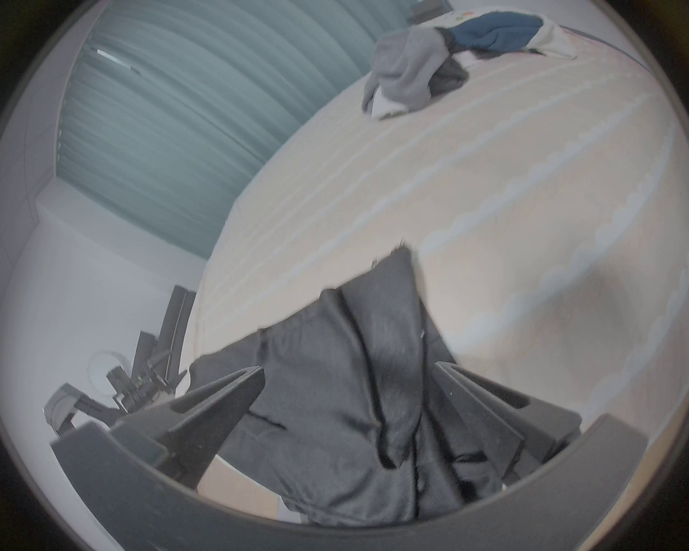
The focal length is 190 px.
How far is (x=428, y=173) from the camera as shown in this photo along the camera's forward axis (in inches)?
6.85

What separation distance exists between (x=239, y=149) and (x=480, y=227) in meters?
1.75

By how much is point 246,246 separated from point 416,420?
21.34 inches

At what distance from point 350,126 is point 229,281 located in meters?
0.52

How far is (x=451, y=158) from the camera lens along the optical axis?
0.16m

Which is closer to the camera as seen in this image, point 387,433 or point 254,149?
point 387,433

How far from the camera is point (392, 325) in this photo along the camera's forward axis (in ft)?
0.45

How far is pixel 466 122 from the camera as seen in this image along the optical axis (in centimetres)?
16.2

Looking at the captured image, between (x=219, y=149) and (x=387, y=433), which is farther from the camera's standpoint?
(x=219, y=149)

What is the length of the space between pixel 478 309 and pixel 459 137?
197 mm

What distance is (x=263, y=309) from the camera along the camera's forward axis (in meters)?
0.28

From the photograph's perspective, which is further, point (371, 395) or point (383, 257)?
point (383, 257)

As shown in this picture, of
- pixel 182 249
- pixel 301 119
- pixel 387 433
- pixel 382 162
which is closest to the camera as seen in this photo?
pixel 387 433

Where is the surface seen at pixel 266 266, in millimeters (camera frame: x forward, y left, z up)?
(336, 148, 17)

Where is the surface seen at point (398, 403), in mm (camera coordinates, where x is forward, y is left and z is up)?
(109, -37, -87)

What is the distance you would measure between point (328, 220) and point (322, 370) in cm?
19.1

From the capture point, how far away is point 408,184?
187 mm

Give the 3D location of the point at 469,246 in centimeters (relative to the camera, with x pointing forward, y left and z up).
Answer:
(12.5, -9.5, 2.2)

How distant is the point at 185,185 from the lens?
4.425 ft

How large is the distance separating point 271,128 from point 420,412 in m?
1.68

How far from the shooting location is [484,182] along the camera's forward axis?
0.429ft

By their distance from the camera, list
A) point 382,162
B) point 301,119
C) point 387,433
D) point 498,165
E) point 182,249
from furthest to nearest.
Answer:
point 182,249, point 301,119, point 382,162, point 498,165, point 387,433

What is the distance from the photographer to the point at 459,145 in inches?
6.27
